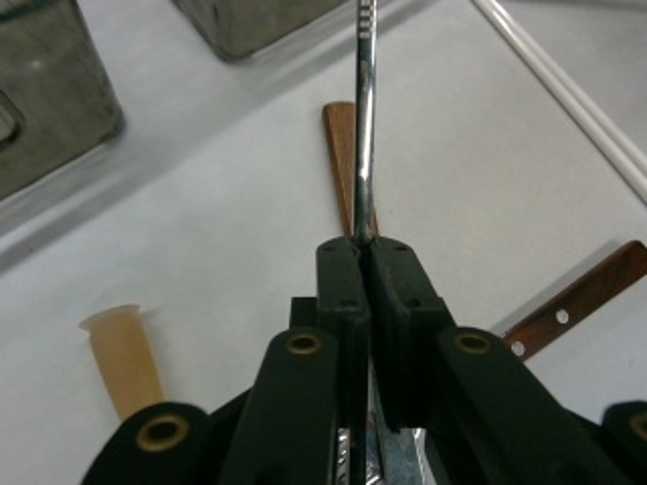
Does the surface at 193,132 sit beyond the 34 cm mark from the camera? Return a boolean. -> False
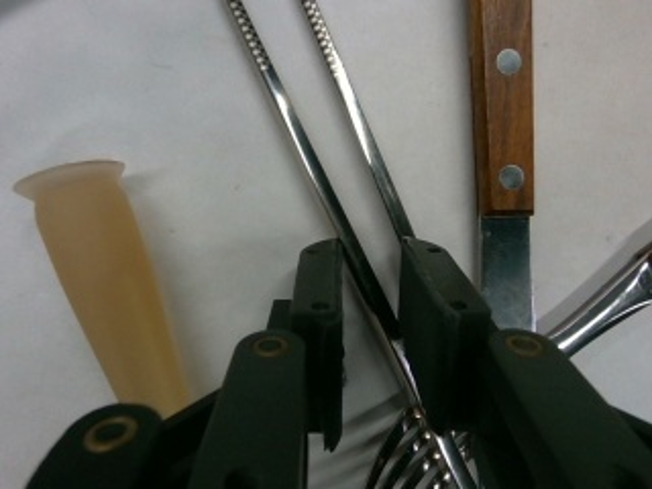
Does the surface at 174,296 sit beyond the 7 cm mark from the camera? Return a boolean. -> True
